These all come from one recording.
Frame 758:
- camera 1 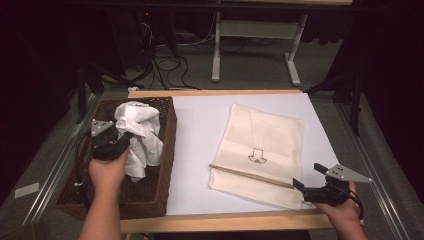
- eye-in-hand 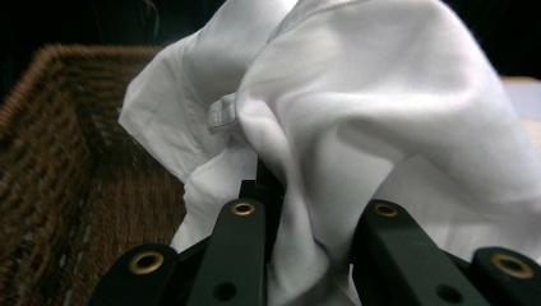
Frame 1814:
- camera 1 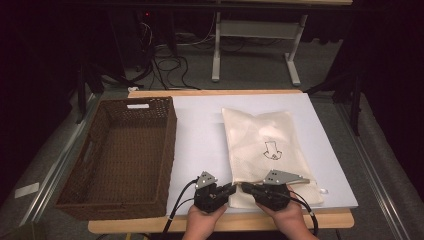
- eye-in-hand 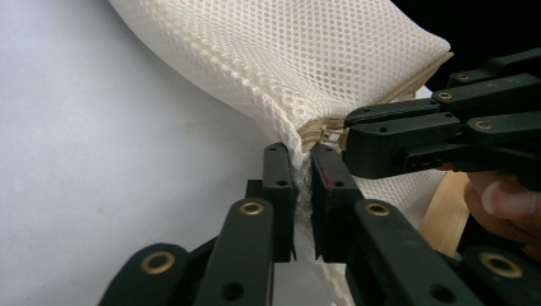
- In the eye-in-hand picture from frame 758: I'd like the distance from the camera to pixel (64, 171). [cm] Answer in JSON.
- {"result_cm": 22.1}
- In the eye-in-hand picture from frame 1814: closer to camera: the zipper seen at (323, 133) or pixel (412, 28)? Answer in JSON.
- {"result": "zipper seen at (323, 133)"}
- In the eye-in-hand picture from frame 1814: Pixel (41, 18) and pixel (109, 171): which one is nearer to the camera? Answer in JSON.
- {"result": "pixel (109, 171)"}
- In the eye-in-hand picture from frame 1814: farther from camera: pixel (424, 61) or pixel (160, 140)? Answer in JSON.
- {"result": "pixel (424, 61)"}
